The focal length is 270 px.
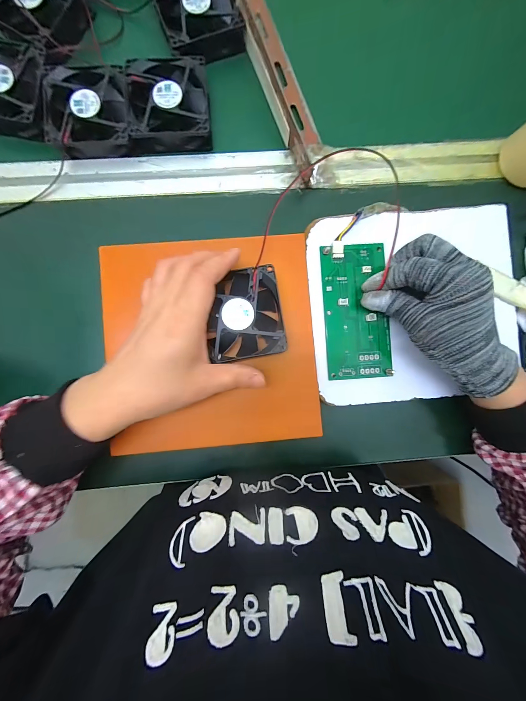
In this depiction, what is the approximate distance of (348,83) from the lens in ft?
1.42

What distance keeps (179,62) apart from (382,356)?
0.37m

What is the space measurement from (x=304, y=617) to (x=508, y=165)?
1.478 feet

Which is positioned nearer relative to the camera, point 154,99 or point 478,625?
point 478,625

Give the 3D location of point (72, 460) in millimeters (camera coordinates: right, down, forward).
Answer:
(-150, 87, 214)

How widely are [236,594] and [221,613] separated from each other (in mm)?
12

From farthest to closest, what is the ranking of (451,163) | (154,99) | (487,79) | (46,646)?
(487,79) → (451,163) → (154,99) → (46,646)

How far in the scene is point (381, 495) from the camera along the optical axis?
0.22m

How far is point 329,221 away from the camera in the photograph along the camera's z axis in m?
0.28

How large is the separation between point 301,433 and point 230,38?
0.42 m

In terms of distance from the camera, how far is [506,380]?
0.712 feet

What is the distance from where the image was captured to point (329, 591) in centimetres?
16.6

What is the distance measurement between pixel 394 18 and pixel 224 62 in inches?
10.92

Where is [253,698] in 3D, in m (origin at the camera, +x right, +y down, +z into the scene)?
(-0.005, 0.171, 0.133)

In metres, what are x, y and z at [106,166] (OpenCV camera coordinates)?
(-0.166, -0.195, 0.287)

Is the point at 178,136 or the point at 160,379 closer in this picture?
the point at 160,379

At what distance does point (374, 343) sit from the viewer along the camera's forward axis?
27.2 centimetres

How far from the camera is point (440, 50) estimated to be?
1.193 feet

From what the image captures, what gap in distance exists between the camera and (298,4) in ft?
1.33

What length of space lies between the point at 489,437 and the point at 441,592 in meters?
0.16

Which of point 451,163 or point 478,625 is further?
point 451,163

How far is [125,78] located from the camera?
0.884 ft

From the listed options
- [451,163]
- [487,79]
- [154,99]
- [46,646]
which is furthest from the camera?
[487,79]
